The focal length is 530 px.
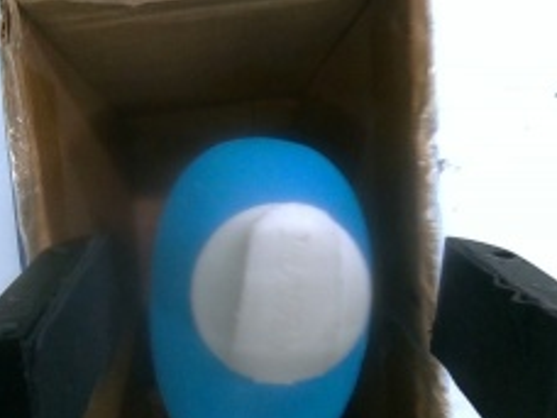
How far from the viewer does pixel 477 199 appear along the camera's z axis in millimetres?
305

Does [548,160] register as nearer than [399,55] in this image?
No

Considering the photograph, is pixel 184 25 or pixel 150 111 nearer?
pixel 184 25

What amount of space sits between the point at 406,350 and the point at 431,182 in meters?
0.043

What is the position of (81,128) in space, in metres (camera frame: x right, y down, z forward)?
(-0.066, -0.027, 0.173)

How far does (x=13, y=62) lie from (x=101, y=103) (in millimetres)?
94

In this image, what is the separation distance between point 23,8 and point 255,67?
10.1 centimetres

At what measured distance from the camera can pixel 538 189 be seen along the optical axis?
30.9 centimetres

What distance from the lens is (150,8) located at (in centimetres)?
13.0

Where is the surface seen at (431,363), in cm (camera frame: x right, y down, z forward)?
(3.6, 3.7, 12.8)

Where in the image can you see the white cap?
(282, 292)

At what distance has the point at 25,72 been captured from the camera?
0.396ft

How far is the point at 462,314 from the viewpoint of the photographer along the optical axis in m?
0.094

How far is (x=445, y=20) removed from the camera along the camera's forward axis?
1.002 ft

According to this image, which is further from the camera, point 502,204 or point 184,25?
point 502,204

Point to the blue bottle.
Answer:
(257, 319)

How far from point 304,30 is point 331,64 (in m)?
0.037

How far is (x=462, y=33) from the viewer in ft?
1.005

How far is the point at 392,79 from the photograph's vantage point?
0.144 m
